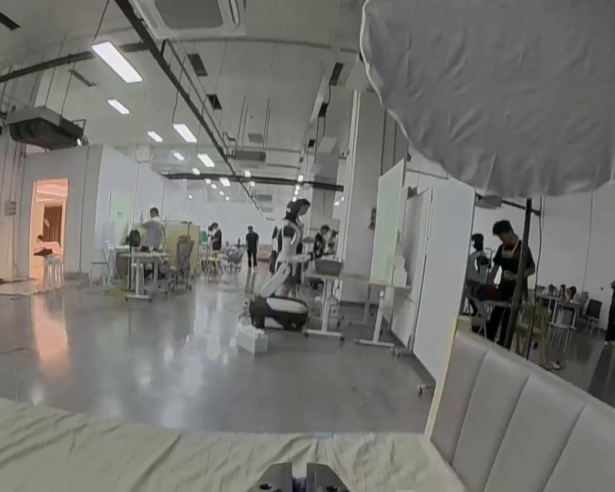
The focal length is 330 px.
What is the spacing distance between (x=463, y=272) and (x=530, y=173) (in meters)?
1.69

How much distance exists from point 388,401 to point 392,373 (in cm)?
61.7

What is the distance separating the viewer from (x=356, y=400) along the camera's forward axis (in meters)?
2.18

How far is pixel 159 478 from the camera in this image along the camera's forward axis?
582 mm

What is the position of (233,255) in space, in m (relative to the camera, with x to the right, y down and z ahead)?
(-1.531, 0.160, 6.822)

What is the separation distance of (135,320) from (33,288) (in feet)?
10.51

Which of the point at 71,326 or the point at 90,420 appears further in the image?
the point at 71,326

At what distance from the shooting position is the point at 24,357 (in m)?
2.15

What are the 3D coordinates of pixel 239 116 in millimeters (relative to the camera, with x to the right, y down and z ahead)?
(-1576, -3145, 7621)

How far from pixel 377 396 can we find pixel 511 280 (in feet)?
7.15

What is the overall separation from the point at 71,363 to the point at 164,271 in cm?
364.4

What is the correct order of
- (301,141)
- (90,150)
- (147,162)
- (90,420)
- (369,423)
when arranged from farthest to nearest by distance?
1. (301,141)
2. (147,162)
3. (90,150)
4. (369,423)
5. (90,420)

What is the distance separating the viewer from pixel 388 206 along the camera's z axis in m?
4.23

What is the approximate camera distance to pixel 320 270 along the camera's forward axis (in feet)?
13.25

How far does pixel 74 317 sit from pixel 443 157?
14.707 ft

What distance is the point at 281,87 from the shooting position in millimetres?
6845

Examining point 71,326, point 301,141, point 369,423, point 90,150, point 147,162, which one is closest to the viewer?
point 369,423

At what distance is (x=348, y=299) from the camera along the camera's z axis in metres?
5.57

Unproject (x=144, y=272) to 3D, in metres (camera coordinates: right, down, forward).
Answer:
(-2.922, 0.362, 5.552)

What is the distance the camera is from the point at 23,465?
479 mm

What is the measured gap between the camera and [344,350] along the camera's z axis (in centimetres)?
341.5

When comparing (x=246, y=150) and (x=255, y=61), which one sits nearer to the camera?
(x=255, y=61)
